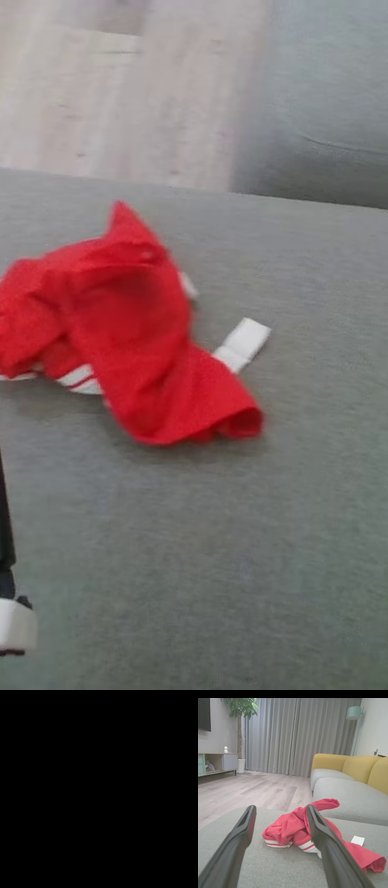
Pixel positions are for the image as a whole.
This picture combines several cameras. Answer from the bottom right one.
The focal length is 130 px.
What margin of depth does the spot at (x=211, y=742) have over the garment located at (x=288, y=827)?
Roughly 7.0 ft.

Report the depth value at the spot at (x=309, y=713).
Roughly 11.1 ft.

Give me the range from the camera to the spot at (x=271, y=756).
Roughly 12.2 ft.

distance camera the spot at (x=373, y=760)
Roughly 5.4 ft.

how far away is the spot at (x=276, y=877) from the camera in this shot
Roughly 0.7 ft.

